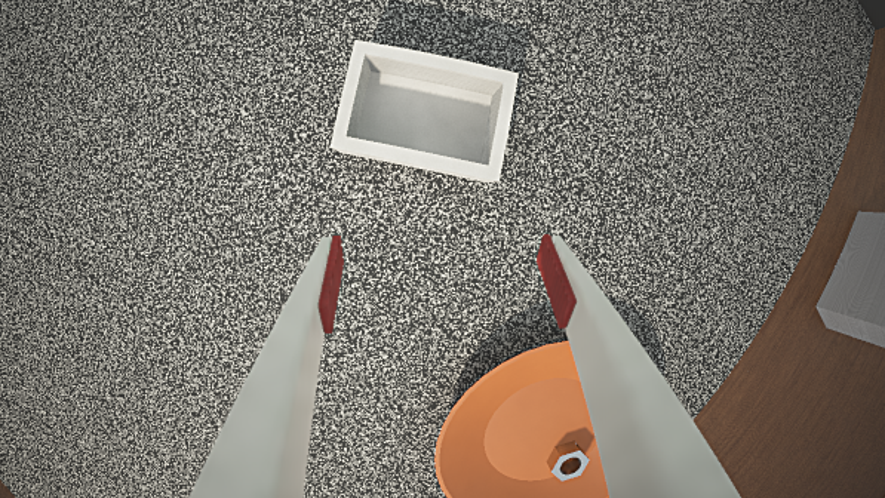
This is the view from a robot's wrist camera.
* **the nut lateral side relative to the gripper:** right
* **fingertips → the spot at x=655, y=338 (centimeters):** 23.7
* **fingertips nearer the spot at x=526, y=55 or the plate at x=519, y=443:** spot at x=526, y=55
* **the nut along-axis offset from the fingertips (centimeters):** 0.9
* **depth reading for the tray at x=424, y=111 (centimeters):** 24.9
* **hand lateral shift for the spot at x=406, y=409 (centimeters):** left: 1.3
